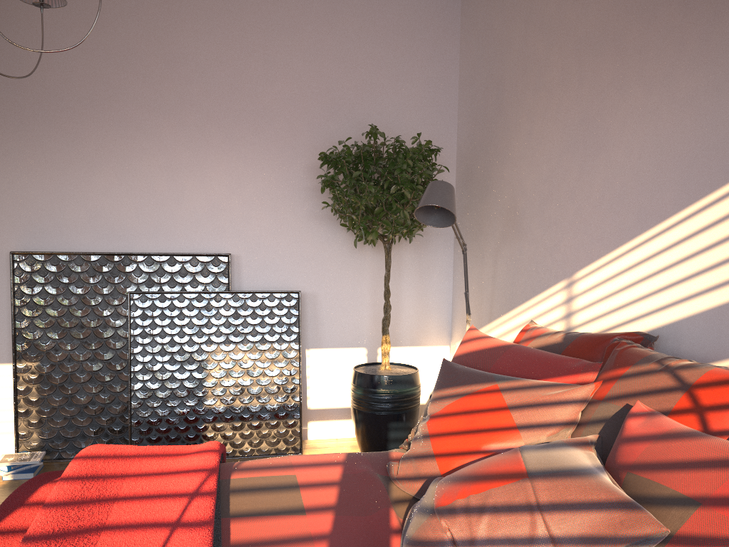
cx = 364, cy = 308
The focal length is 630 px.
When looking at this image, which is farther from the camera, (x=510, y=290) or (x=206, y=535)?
(x=510, y=290)

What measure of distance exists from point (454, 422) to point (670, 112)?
1.33 metres

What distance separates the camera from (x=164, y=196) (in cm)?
387

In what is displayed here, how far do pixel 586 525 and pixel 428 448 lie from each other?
2.66 feet

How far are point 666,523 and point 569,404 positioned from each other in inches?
28.2

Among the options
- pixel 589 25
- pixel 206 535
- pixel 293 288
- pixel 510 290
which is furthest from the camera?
pixel 293 288

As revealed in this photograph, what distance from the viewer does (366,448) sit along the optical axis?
384 centimetres

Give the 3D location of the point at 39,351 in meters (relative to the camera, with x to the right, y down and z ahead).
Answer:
(-1.91, 0.25, 3.70)

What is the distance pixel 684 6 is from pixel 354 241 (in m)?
2.39

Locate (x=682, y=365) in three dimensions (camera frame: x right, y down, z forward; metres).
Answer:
(0.92, 0.17, 1.83)

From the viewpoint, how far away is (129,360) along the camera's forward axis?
12.2 feet

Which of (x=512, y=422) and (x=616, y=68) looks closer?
(x=512, y=422)

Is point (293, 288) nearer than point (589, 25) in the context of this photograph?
No

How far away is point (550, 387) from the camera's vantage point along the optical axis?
2042mm

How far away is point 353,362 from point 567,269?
1.78m

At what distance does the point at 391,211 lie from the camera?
3594 millimetres

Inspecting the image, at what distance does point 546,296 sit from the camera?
10.1 ft

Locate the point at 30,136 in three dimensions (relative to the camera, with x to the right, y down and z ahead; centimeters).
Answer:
(-195, -100, 367)

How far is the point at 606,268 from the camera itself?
102 inches

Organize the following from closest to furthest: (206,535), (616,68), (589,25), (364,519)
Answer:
(206,535)
(364,519)
(616,68)
(589,25)

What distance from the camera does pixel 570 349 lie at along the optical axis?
2353 millimetres

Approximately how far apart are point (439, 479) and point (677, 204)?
1.29 m

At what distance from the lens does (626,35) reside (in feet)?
8.05
